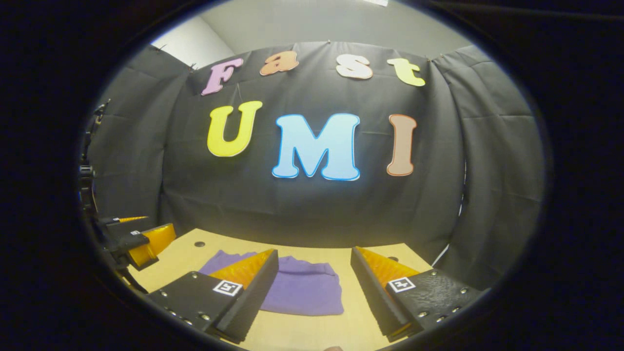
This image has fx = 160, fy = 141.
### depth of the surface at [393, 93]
From the viewpoint of this photo, the surface at [393, 93] is 57.1cm away.

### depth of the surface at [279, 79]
From the viewpoint of this photo, the surface at [279, 79] is 59.3cm away.

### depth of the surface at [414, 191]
From the viewpoint of this photo, the surface at [414, 191] is 59.6cm away.

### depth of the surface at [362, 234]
From the viewpoint of this photo, the surface at [362, 234] is 61.3cm away.

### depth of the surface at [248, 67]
From the viewpoint of this photo, the surface at [248, 67] is 59.0cm away.

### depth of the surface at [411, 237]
From the viewpoint of this photo, the surface at [411, 237] is 60.2cm away.

